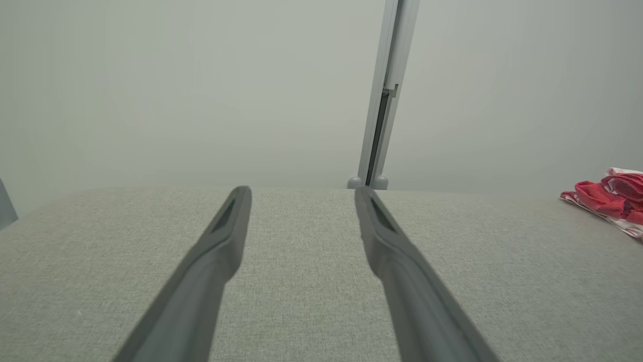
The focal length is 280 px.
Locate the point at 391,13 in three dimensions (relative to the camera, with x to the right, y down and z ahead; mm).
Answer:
(166, -398, 666)

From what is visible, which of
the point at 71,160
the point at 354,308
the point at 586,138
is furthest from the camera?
the point at 586,138

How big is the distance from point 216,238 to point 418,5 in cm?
77.3

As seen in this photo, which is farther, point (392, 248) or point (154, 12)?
point (154, 12)

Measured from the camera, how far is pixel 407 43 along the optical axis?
70.0cm

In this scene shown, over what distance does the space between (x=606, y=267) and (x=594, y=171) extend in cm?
86.2

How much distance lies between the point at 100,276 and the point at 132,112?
0.598 meters

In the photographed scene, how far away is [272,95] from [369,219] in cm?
68.4

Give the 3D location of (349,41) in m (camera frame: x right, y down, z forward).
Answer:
(0.066, -0.340, 0.681)

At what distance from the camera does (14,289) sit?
0.223m

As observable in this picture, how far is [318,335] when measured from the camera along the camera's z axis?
0.215 meters

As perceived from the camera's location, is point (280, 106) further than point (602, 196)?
Yes

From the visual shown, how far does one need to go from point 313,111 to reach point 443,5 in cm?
39.8

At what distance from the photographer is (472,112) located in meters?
0.797

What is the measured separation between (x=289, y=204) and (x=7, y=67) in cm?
81.9

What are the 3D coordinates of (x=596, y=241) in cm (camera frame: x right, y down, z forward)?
(38.1, 8.4, 37.2)

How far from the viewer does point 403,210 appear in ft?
1.374

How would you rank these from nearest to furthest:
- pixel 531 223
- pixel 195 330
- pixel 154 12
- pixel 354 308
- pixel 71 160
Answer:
pixel 195 330 < pixel 354 308 < pixel 531 223 < pixel 154 12 < pixel 71 160

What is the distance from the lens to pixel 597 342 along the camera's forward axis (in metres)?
0.228

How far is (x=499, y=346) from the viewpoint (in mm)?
218

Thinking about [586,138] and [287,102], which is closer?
[287,102]

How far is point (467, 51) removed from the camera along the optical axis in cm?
72.2

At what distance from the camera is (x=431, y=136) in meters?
0.819
